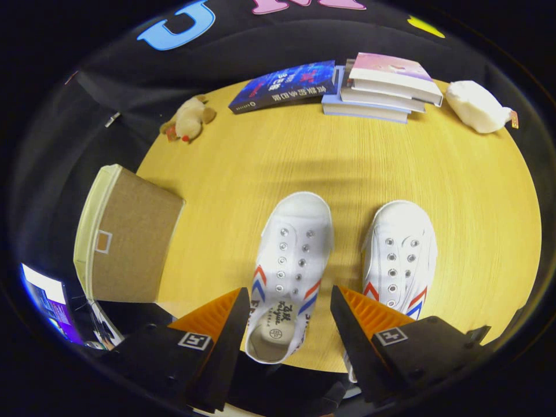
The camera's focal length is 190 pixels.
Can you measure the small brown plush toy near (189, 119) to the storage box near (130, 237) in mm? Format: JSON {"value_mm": 391}
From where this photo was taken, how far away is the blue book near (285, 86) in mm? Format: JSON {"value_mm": 328}
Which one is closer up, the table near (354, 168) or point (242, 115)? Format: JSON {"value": "table near (354, 168)"}
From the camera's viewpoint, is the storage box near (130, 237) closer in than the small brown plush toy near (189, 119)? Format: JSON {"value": true}
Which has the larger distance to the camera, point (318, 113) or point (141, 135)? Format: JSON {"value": "point (141, 135)"}
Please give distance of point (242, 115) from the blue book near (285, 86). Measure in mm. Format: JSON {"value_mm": 148}
